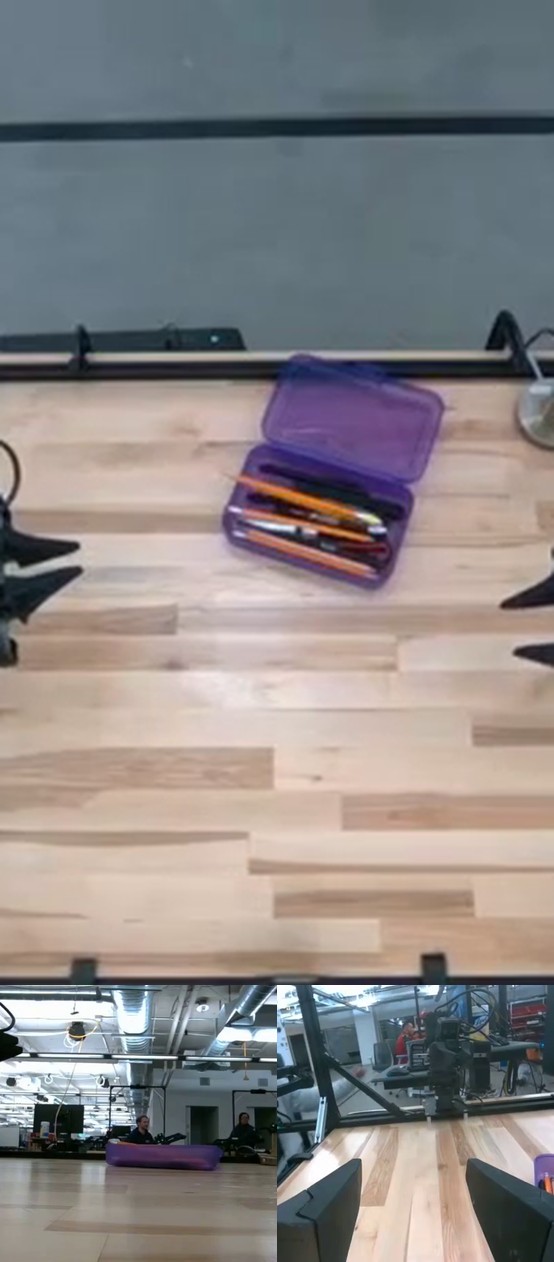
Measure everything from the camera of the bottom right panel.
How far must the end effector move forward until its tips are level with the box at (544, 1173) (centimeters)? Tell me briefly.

24.4cm ahead.

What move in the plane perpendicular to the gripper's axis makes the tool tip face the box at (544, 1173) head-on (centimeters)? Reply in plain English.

Needs 23.0cm to the right and 15.4cm down to point at the box at (544, 1173).

